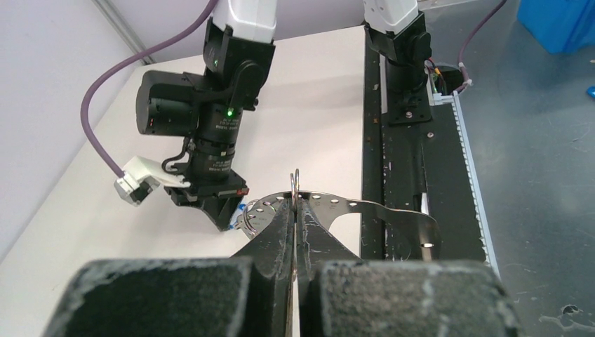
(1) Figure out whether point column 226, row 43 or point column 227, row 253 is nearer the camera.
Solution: Point column 226, row 43.
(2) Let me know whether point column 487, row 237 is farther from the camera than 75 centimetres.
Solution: No.
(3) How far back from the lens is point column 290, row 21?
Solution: 81.6 centimetres.
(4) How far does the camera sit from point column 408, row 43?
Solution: 45.1 centimetres.
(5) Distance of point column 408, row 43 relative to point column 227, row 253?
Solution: 42.3 centimetres.
